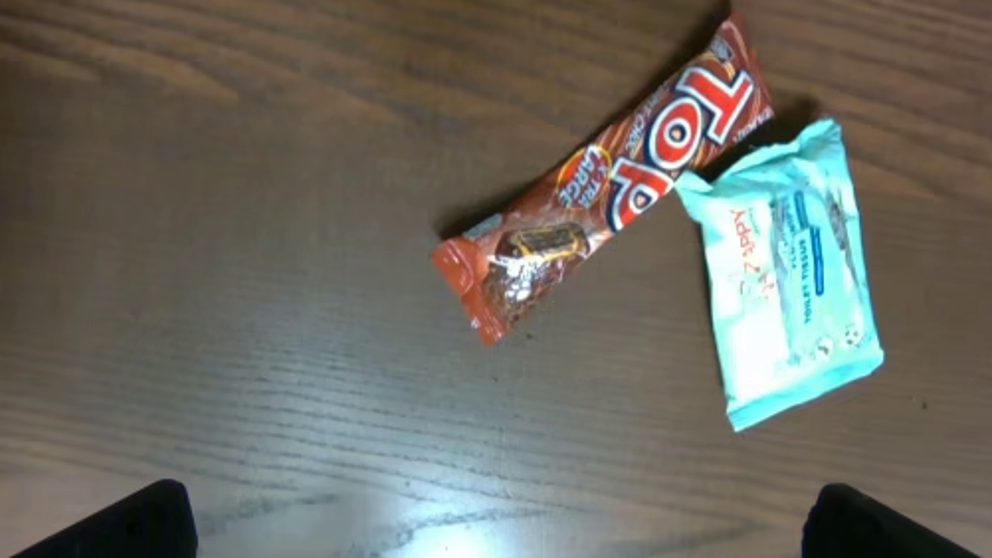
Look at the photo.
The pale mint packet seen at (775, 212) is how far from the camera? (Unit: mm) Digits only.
279
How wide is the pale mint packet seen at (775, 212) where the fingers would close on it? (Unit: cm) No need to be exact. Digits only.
7
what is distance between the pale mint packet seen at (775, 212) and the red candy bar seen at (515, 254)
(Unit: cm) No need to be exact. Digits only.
11
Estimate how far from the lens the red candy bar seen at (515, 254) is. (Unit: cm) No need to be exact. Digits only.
28
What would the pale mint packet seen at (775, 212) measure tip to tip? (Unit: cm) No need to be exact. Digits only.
12
